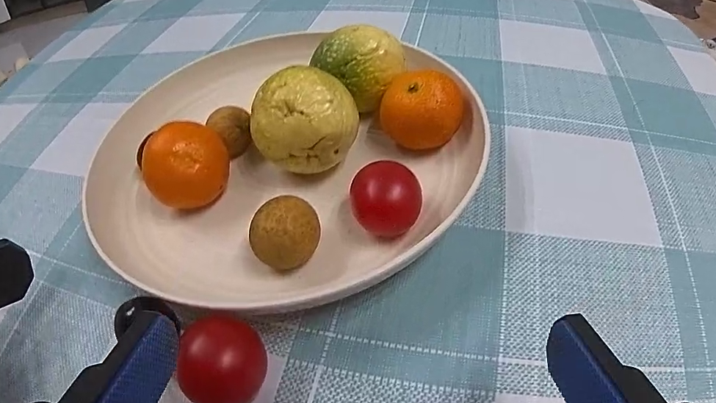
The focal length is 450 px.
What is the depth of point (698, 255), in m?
0.165
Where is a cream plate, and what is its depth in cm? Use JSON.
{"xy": [192, 258], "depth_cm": 18.5}
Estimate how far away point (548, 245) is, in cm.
17.9
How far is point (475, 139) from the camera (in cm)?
19.9
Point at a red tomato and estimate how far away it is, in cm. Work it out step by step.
Position in the image: (384, 192)
Opposite edges: (385, 160), (385, 237)
Size in the image = 237 - 160 = 77 px
Actual size ≈ 3.0 cm
Depth = focal length · actual size / size in the image = 450 · 3.0 / 77 = 17.5 cm
